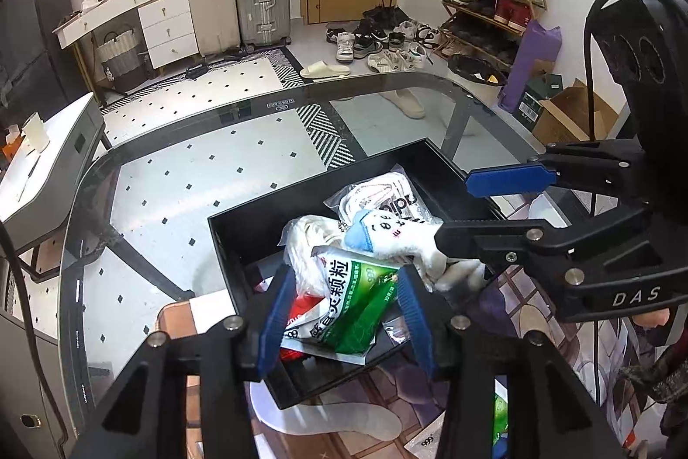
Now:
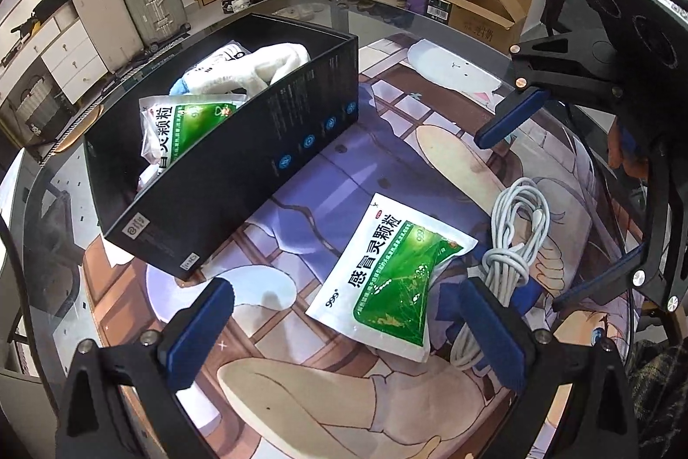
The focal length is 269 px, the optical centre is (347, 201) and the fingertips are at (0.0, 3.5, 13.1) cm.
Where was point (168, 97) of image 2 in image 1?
[345, 248]
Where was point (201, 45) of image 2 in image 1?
[368, 163]
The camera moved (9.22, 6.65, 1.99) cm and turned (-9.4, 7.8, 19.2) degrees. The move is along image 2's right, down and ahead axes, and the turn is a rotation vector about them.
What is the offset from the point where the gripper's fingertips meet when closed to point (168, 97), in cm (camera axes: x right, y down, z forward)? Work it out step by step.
Same point in image 1: (345, 248)
Lens distortion: too large to triangulate
Depth by eye ≈ 12.4 cm
Right of the camera ≈ -10.5 cm
Down from the camera ≈ -6.1 cm
From the fingertips = (right, down, depth) - fingertips = (-10.5, -6.1, 12.4) - (0.0, 3.5, 13.1) = (-10.5, -9.6, -0.7) cm
Is that point where the fingertips would close? no
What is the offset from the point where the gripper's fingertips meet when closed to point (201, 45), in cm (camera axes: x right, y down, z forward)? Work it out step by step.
Same point in image 1: (368, 163)
Lens distortion: too large to triangulate
Depth by eye ≈ 16.3 cm
Right of the camera ≈ -11.6 cm
Down from the camera ≈ -12.3 cm
From the fingertips = (right, down, depth) - fingertips = (-11.6, -12.3, 16.3) - (0.0, 3.5, 13.1) = (-11.6, -15.8, 3.2) cm
Is that point where the fingertips would close? no
